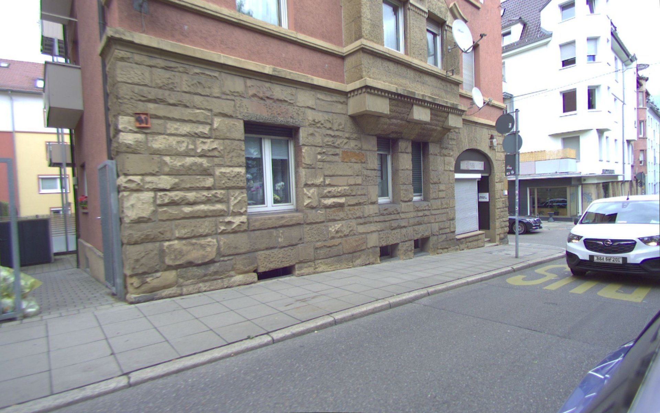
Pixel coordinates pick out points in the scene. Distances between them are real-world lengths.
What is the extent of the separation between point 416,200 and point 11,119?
36.7m

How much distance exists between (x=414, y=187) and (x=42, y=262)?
13796 millimetres

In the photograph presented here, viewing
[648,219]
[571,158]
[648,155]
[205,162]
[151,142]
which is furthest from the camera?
[648,155]

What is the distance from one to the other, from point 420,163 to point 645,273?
5573 millimetres

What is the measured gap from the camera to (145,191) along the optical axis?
521 cm

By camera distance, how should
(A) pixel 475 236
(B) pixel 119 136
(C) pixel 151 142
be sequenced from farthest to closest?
(A) pixel 475 236 > (C) pixel 151 142 > (B) pixel 119 136

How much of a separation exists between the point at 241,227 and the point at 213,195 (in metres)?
0.77

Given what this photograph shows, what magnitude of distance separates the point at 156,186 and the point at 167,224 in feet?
1.94

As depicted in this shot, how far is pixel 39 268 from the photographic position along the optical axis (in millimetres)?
11541

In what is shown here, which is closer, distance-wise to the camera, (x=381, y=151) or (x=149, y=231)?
(x=149, y=231)

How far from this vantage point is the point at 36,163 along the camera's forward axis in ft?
101

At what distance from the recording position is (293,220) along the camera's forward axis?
6.96 m

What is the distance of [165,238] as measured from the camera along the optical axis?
212 inches

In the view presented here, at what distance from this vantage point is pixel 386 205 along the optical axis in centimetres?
891

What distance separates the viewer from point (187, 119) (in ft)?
18.5

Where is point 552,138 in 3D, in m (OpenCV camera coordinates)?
(16.98, -4.61, 25.48)

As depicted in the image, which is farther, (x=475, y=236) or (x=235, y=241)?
(x=475, y=236)

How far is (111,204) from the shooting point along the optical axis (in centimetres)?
516

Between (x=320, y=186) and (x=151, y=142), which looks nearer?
(x=151, y=142)

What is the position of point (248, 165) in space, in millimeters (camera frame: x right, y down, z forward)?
(-1626, -753, 7157)

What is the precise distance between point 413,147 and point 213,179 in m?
6.33

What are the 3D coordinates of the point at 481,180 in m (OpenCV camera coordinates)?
(6.27, -0.85, 13.74)

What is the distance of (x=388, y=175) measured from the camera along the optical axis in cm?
954
